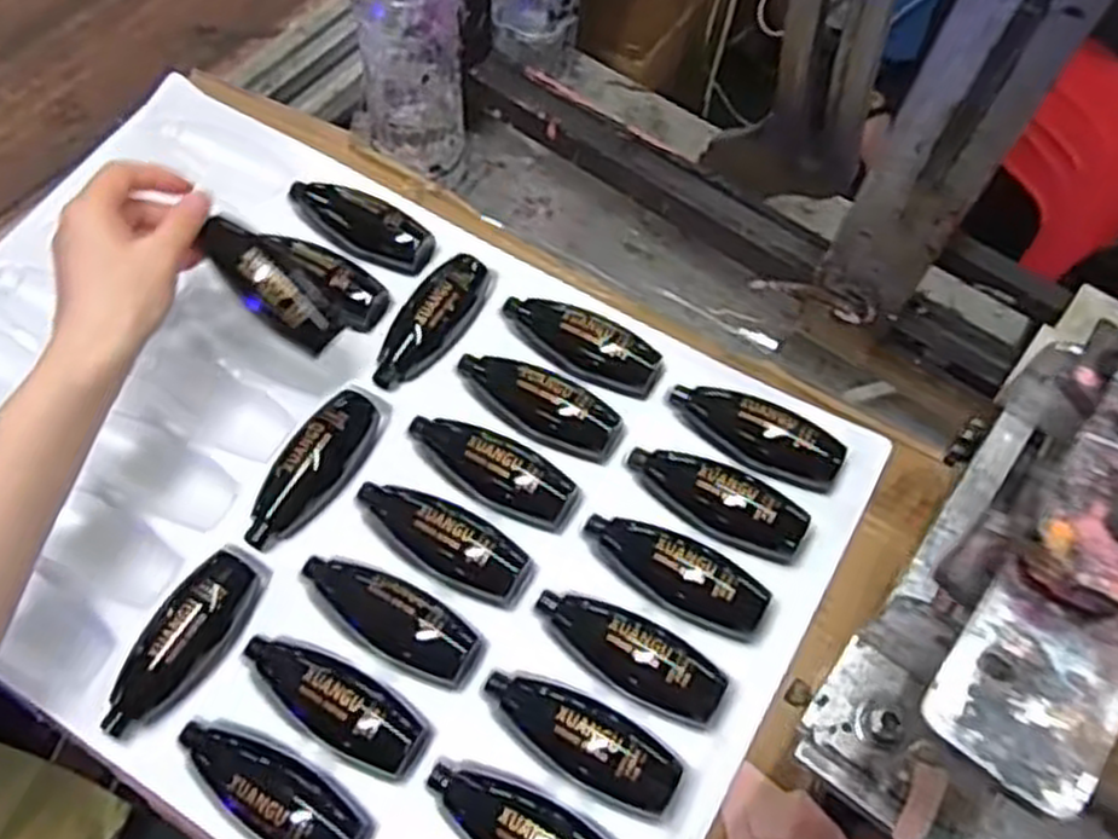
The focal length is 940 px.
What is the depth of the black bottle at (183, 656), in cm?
47.5
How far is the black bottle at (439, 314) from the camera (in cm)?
56.2
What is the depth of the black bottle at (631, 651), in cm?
47.0
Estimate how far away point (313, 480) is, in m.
0.504
